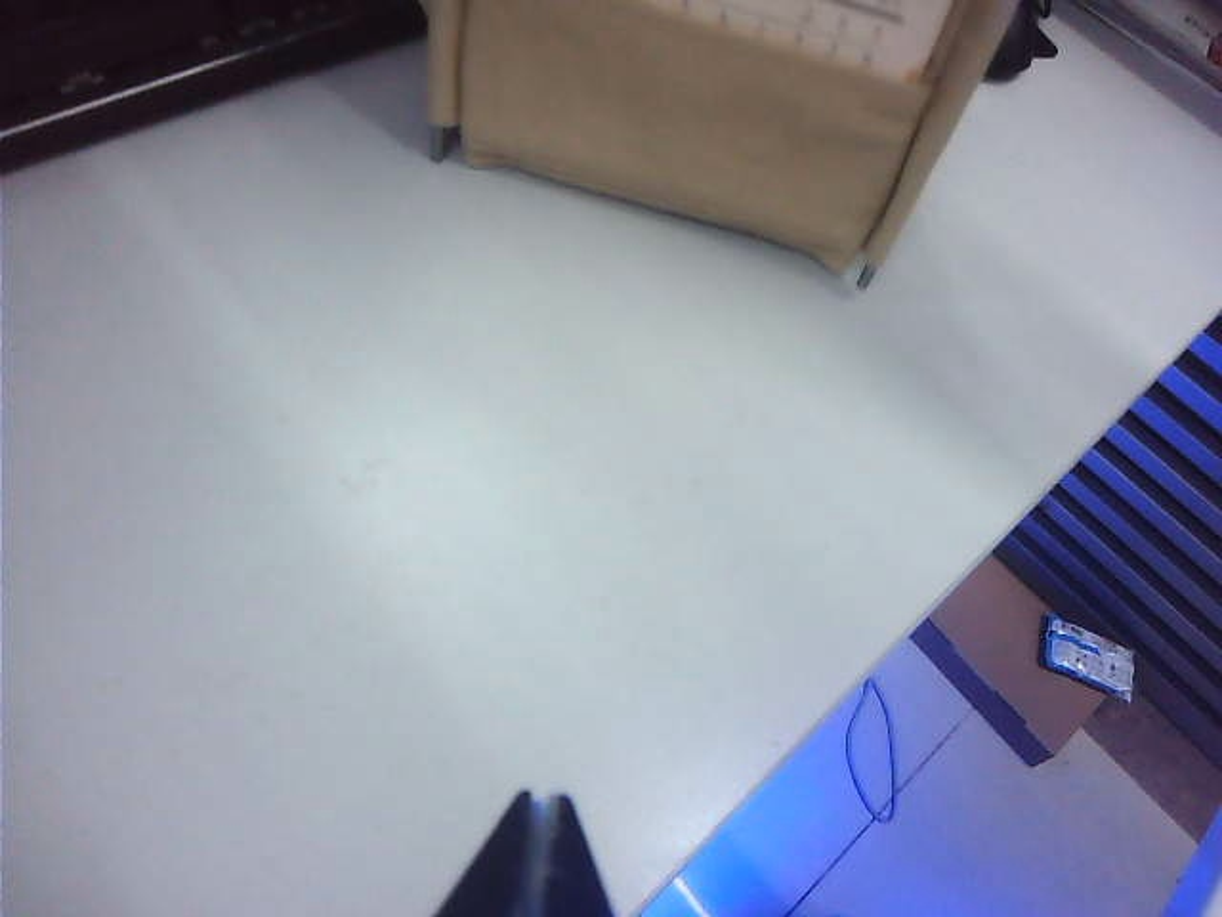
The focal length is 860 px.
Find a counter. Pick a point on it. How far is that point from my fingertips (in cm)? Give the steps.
Where the fingertips would meet: pixel (542, 808), depth ~ 9.5 cm
Counter: pixel (478, 533), depth ~ 27.5 cm
Forward = object depth - fingertip depth = 27.5 - 9.5 = 18.0 cm
Right of the fingertips ~ -3.8 cm
Down from the fingertips ~ -1.5 cm
Total distance = sqrt(forward**2 + right**2 + down**2) = sqrt(18.0**2 + (-3.8)**2 + (-1.5)**2) = 18.5 cm
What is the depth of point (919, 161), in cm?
32.3
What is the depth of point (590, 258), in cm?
35.2
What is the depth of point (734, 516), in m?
0.299
